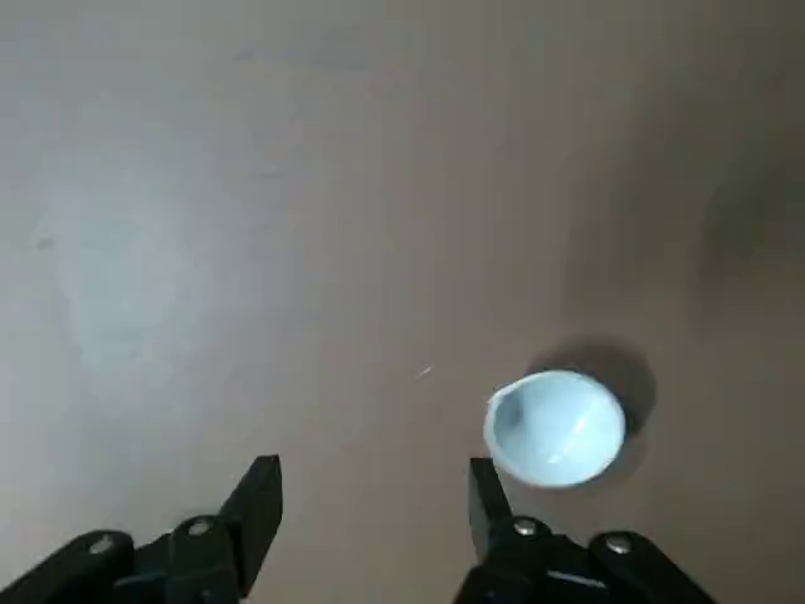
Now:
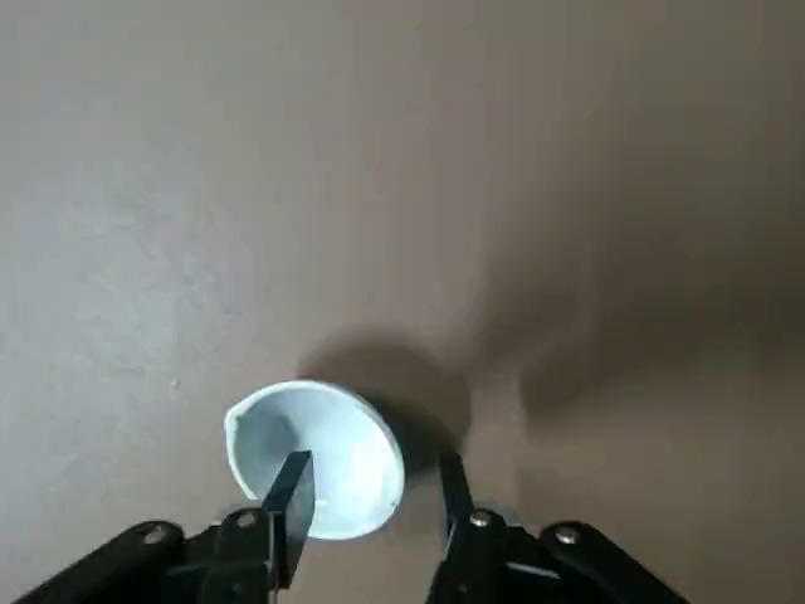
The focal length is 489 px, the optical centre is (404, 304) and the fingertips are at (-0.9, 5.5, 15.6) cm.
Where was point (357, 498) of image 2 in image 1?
[586, 451]
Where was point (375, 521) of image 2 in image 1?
[599, 468]
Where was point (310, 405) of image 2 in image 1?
[551, 387]
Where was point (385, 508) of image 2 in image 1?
[607, 458]
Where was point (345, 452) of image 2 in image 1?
[574, 419]
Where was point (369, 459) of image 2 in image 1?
[594, 422]
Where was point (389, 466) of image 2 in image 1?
[612, 426]
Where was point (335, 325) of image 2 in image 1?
[562, 336]
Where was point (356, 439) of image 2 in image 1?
[584, 409]
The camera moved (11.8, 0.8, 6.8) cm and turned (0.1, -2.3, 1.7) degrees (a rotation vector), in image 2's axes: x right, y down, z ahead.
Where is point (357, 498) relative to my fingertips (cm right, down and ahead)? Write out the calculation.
In image 1: (586, 451)
Lens distortion: small
Without the rotation = (586, 451) rotated by (-0.1, 2.3, -1.7) degrees = (613, 448)
Parallax in x = 613 - 357 = 256 px
Pixels from centre = 613 - 404 = 209 px
Depth = (focal length * move right - pixels from centre * move ahead) / parallax = (489 * 11.8 - 209 * 6.8) / 256 = (5770.2 - 1421.2) / 256 = 4349 / 256 = 17.0 cm
Right of the camera = (x - centre x) * depth / focal length = (357 - 404) * 17.0 / 489 = -1.6 cm
Down from the camera = (y - centre y) * depth / focal length = (498 - 304) * 17.0 / 489 = 6.7 cm
From the fingertips = (right, down, depth) - fingertips = (-1.6, 6.7, 17.0) - (-0.9, 5.5, 15.6) = (-0.7, 1.2, 1.4) cm
Is that point where the fingertips would close? maybe
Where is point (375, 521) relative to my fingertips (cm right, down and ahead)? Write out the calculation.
In image 1: (599, 468)
Lens distortion: small
Without the rotation = (599, 468) rotated by (-0.1, 2.3, -1.7) degrees = (627, 466)
Parallax in x = 627 - 375 = 252 px
Pixels from centre = 627 - 404 = 223 px
Depth = (focal length * move right - pixels from centre * move ahead) / parallax = (489 * 11.8 - 223 * 6.8) / 252 = (5770.2 - 1516.4) / 252 = 4253.8 / 252 = 16.9 cm
Right of the camera = (x - centre x) * depth / focal length = (375 - 404) * 16.9 / 489 = -1.0 cm
Down from the camera = (y - centre y) * depth / focal length = (521 - 304) * 16.9 / 489 = 7.5 cm
From the fingertips = (right, down, depth) - fingertips = (-1.0, 7.5, 16.9) - (-0.9, 5.5, 15.6) = (-0.1, 2.0, 1.3) cm
Is that point where the fingertips would close? no
